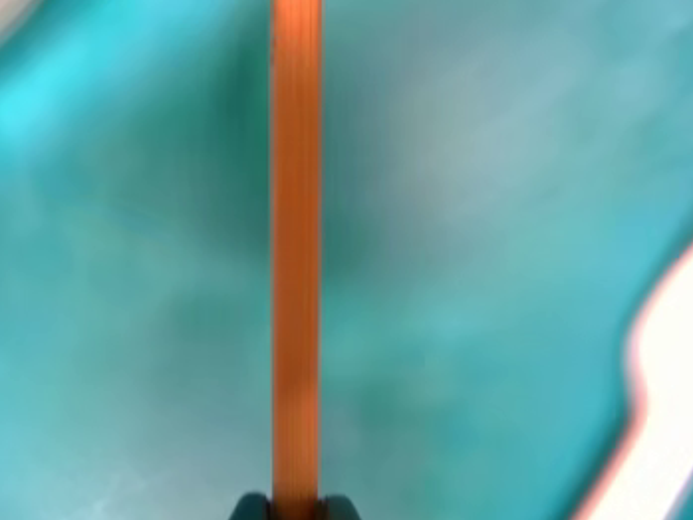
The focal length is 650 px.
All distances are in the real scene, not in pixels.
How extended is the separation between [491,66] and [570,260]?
0.146 feet

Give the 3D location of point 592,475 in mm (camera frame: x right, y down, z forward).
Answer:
(56, 50, 150)

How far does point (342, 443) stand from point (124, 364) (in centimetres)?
5.3

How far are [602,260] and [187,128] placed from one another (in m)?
0.093

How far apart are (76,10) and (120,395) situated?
0.084m

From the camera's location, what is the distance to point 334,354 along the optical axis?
14.4 cm

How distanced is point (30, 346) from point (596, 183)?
0.129m

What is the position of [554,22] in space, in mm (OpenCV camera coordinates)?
(42, -48, 137)

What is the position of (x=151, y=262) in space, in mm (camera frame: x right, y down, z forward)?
(-43, 1, 139)

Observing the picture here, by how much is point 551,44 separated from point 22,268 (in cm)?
12.3

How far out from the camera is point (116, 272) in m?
0.139

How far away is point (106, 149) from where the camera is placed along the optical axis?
0.445ft

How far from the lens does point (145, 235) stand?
0.139 m

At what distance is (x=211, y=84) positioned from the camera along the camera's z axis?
0.135 meters

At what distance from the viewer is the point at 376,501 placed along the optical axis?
0.149 meters

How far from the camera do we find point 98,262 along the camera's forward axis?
0.139 meters

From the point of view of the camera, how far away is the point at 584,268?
14.4cm

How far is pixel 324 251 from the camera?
14.1 centimetres
